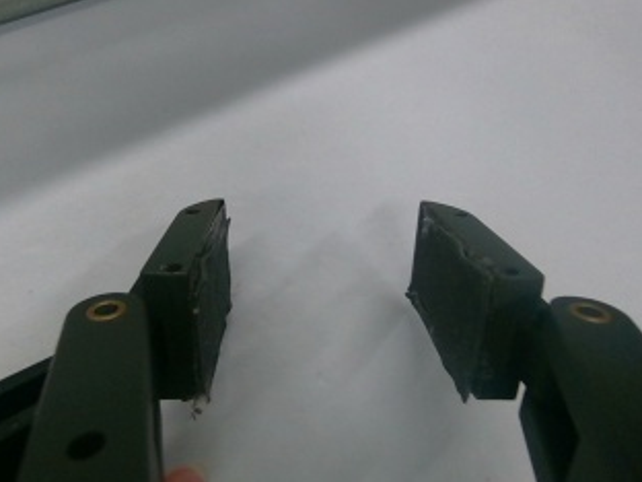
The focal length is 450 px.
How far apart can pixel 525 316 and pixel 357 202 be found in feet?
0.20

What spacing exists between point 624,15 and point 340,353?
185 mm

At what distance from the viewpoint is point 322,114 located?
13.7 centimetres

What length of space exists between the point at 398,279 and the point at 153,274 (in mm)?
67

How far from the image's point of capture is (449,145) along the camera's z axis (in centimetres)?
14.0

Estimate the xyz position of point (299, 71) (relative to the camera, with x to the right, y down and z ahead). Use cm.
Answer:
(-0.7, -5.5, 14.4)

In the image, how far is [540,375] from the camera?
7.0 centimetres

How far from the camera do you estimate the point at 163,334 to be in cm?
7.1

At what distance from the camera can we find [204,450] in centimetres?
9.1

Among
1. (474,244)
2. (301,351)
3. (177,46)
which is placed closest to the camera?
(474,244)

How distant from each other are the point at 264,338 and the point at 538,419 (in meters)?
0.06

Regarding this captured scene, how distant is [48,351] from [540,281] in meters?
0.10

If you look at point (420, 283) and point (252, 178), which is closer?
point (420, 283)

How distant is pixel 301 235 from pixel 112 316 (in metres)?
0.06

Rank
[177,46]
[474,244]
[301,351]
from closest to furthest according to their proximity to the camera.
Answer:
1. [474,244]
2. [301,351]
3. [177,46]

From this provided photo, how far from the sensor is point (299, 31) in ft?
0.50

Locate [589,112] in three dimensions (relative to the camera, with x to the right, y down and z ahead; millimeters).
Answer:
(92, -44, 158)

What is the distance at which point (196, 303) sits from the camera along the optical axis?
0.234 feet

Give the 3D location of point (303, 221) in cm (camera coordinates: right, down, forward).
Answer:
(-0.5, -0.5, 12.0)

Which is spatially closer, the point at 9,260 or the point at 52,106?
the point at 9,260

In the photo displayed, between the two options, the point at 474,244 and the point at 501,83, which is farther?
the point at 501,83

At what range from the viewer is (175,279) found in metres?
0.07

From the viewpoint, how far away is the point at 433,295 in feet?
0.30
